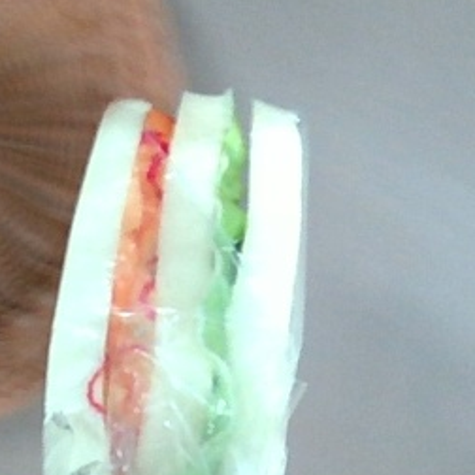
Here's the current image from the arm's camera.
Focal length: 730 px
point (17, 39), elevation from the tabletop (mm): 16
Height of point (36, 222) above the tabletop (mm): 16
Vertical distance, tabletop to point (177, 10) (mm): 0
